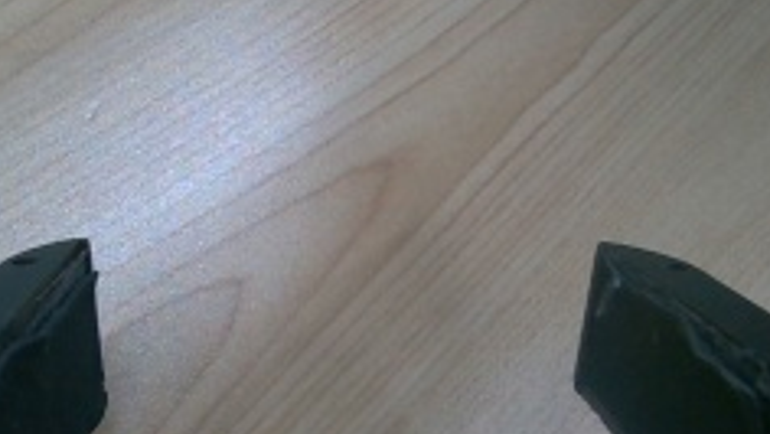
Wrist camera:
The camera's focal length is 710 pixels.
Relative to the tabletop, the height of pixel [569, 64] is 0.0 centimetres.
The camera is 11.9 centimetres above the tabletop.
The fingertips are 2.2 centimetres off the tabletop.
